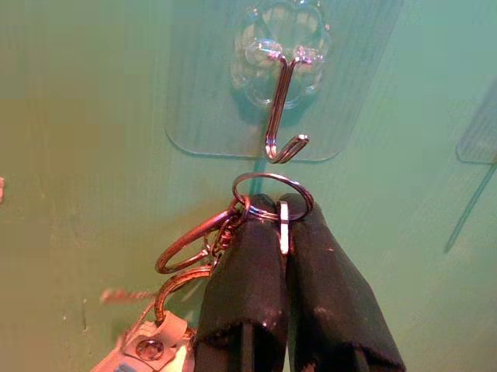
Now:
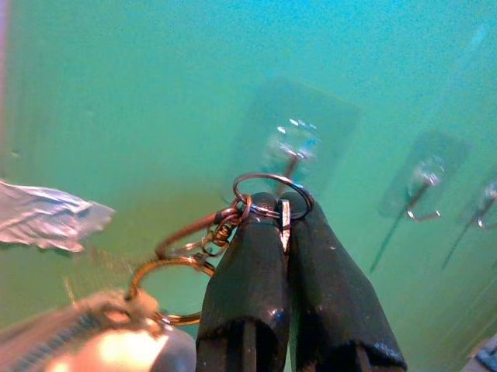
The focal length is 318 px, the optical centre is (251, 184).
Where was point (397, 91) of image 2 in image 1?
out of view
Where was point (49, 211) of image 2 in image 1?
out of view
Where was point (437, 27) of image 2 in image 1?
out of view
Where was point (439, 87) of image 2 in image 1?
out of view
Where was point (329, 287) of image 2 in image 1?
on the gripper
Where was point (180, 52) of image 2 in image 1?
out of view
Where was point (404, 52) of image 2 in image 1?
out of view
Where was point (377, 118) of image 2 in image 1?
out of view
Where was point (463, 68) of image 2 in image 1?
out of view
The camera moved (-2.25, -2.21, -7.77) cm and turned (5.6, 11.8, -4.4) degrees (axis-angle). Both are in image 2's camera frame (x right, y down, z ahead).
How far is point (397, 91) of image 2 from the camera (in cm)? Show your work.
In image 1: out of view, so can't triangulate
Depth ≈ 15.7 cm
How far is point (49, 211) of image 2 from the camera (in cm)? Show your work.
In image 1: out of view, so can't triangulate
Depth ≈ 12.3 cm
